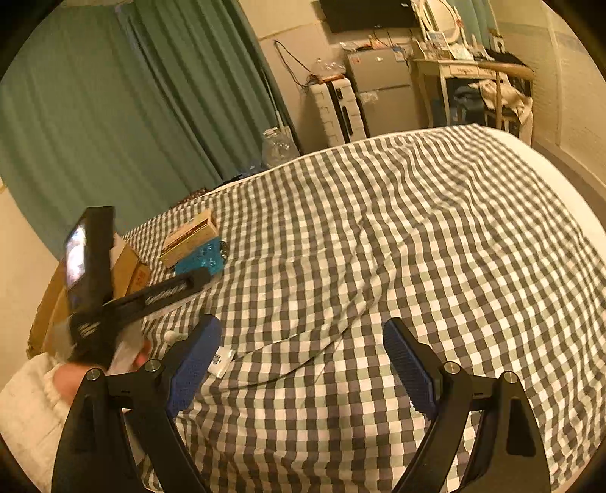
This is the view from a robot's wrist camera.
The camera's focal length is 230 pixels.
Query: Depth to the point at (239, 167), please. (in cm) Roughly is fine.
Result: 200 cm
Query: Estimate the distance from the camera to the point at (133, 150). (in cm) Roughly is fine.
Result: 109 cm
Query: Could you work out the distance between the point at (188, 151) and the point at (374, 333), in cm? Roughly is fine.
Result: 208 cm
